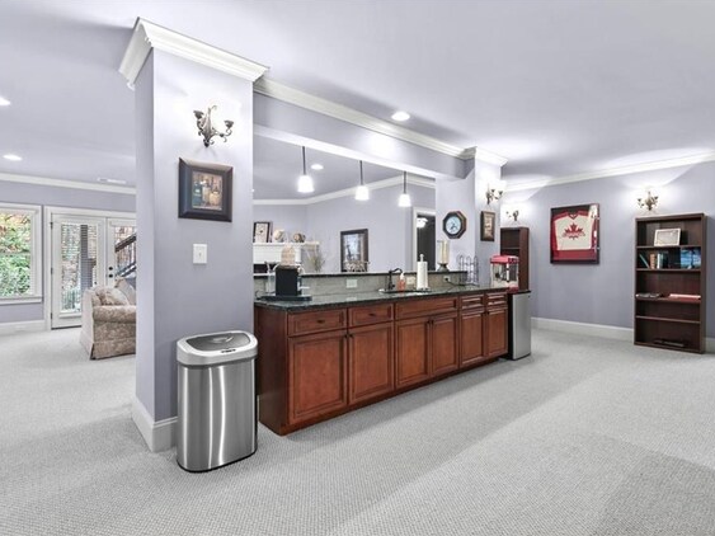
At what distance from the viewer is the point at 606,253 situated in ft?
19.2

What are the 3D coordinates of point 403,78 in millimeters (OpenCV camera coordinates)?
(371, -1511, 3054)

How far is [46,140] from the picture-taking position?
4.86m

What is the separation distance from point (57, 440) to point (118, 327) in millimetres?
2402

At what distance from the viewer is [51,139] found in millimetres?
4804

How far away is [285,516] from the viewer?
1.86 metres

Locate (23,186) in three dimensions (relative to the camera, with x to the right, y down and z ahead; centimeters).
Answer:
(-558, -138, 677)

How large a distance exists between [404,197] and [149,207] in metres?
3.26

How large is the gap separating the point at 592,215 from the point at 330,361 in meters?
5.21

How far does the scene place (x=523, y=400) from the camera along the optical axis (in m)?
3.28

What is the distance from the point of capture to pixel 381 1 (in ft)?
7.06

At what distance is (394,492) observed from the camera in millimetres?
2020

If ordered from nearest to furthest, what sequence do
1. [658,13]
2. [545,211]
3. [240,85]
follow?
[658,13]
[240,85]
[545,211]

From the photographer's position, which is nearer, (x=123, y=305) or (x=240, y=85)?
(x=240, y=85)

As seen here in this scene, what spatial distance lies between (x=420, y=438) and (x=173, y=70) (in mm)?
2941

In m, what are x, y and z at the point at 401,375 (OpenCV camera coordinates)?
(0.40, 0.93, 3.36)

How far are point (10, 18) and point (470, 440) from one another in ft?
12.7

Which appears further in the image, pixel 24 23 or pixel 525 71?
pixel 525 71

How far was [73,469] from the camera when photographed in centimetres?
235

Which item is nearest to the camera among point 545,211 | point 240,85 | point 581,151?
point 240,85

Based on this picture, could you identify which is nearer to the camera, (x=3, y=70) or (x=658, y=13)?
(x=658, y=13)

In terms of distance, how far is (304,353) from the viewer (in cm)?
273

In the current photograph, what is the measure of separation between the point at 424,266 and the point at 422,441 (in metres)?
2.01
